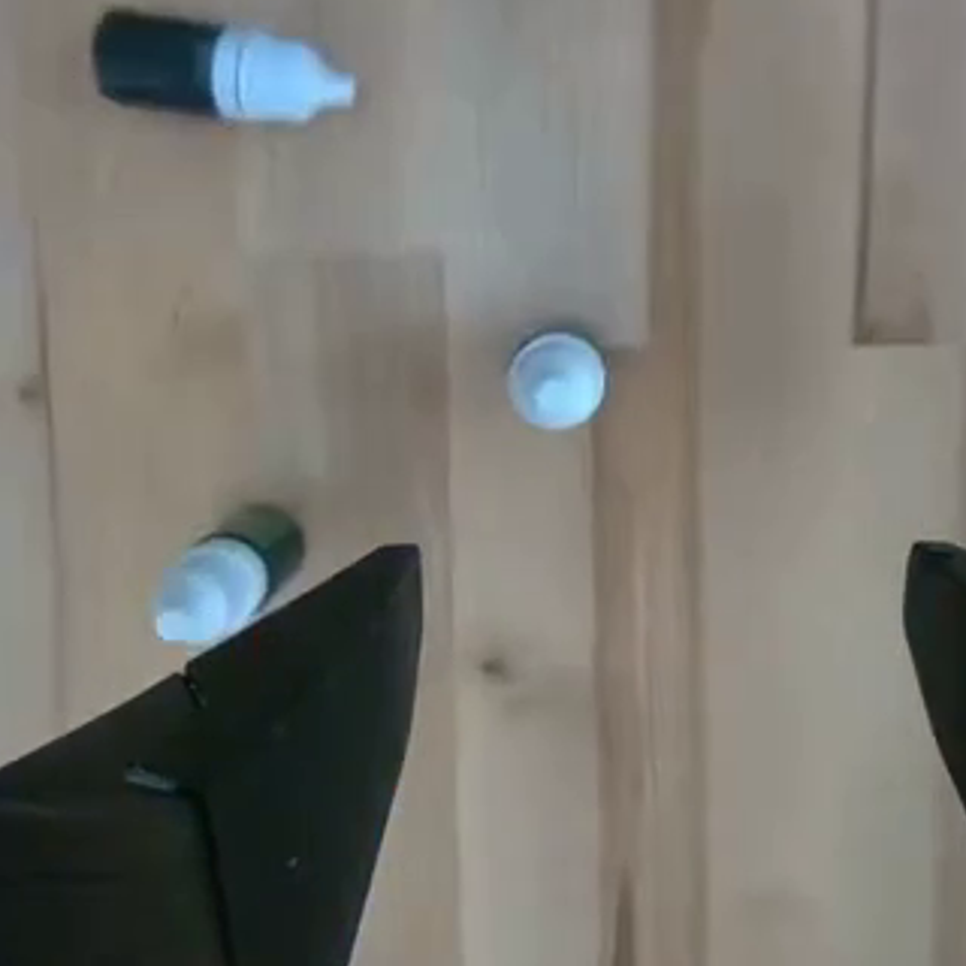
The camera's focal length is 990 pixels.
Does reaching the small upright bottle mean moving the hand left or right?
Left.

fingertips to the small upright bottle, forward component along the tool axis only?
68 millimeters.

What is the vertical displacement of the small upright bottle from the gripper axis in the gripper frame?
Up 4 millimeters.

